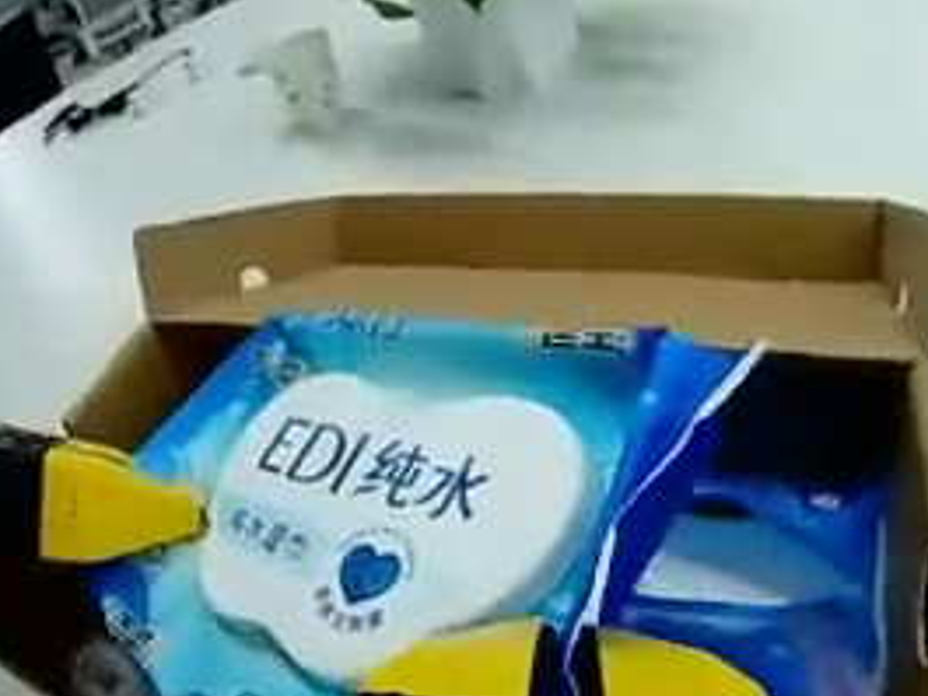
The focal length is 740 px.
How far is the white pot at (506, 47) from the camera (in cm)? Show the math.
True size ≈ 13.5 cm
Edge pixels: (426, 49), (575, 7)
Apparent size = √((575 − 426)² + (49 − 7)²) = 155 px
Depth = focal length × true size ÷ apparent size = 740 × 13.5 ÷ 155 = 64.5 cm
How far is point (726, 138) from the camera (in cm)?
49.5
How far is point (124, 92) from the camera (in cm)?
94.9
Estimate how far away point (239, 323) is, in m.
0.263
